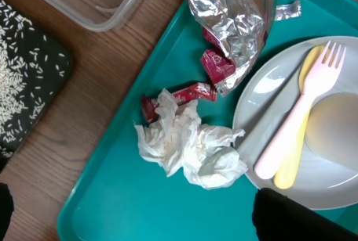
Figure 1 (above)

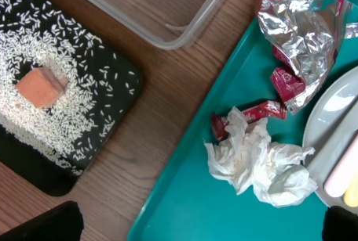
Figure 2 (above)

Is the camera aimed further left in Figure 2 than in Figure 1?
yes
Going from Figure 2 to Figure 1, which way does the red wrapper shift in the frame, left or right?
left
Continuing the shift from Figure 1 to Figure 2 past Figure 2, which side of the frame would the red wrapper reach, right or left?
right
